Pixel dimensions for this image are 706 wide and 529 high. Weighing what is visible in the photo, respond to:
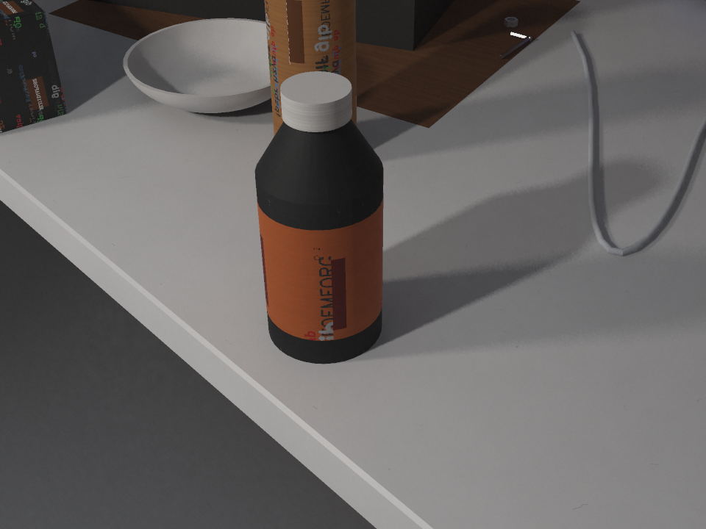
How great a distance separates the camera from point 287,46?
0.54 m

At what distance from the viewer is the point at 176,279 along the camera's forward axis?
505 mm

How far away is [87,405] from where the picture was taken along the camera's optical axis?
57.41 inches

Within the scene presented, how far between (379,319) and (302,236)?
7.5 centimetres

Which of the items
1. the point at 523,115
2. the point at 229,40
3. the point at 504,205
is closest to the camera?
the point at 504,205

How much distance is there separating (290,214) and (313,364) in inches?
3.36

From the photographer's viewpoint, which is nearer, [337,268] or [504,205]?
[337,268]

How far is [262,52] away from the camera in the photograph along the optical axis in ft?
2.31

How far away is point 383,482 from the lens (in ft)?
1.29

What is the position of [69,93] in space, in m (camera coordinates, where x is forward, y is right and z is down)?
(0.679, -0.205, -0.124)

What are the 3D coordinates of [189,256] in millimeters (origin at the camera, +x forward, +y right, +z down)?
(521, -91, -4)

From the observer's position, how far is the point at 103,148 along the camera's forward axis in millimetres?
617

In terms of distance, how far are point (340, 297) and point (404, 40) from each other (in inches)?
14.01

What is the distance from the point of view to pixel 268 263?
43.1 centimetres

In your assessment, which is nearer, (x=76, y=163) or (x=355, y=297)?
(x=355, y=297)

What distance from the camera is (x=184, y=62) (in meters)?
0.70

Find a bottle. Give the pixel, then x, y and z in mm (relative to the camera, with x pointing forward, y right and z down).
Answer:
(321, 225), at (402, -14, -17)

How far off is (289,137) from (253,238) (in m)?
0.15
